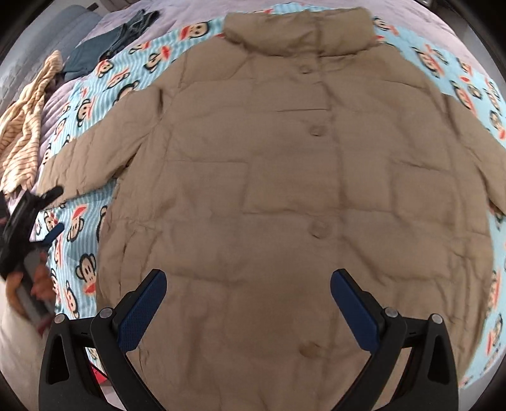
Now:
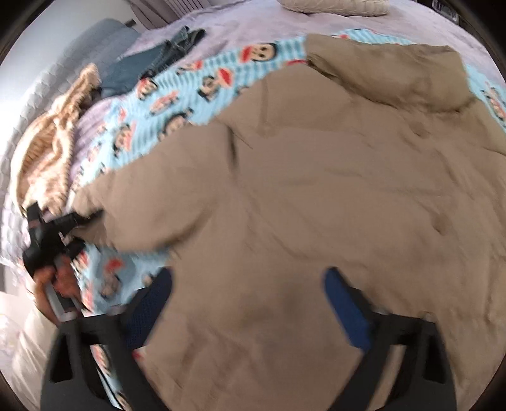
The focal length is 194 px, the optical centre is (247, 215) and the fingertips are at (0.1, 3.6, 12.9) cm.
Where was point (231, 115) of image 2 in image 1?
[161, 80]
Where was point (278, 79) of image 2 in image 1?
[195, 51]
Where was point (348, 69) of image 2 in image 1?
[248, 35]
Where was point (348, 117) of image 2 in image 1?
[242, 68]
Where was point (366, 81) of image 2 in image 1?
[260, 41]
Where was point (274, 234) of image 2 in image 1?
[181, 148]
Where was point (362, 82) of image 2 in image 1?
[257, 42]
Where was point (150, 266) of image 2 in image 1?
[104, 199]
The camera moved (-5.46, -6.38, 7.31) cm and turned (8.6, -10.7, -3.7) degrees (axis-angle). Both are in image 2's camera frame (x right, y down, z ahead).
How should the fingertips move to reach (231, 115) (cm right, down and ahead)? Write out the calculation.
In image 1: (161, 80)
Lens distortion: too large to triangulate
Estimated depth ≈ 20.5 cm
Right of the camera ≈ -2.0 cm
Down from the camera ≈ -11.7 cm
From the fingertips = (right, down, depth) - fingertips = (-2.0, -11.7, 20.5) - (0.1, 3.6, 12.9) = (-2.1, -15.3, 7.6) cm
Would the fingertips close on that exact spot? no
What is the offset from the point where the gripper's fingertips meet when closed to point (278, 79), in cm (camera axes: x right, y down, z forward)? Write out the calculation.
In image 1: (195, 51)
Lens distortion: too large to triangulate
Estimated depth ≈ 18.2 cm
Right of the camera ≈ 3.5 cm
Down from the camera ≈ -15.7 cm
From the fingertips = (right, down, depth) - fingertips = (3.5, -15.7, 18.2) - (0.1, 3.6, 12.9) = (3.4, -19.3, 5.3) cm
Would the fingertips close on that exact spot? no
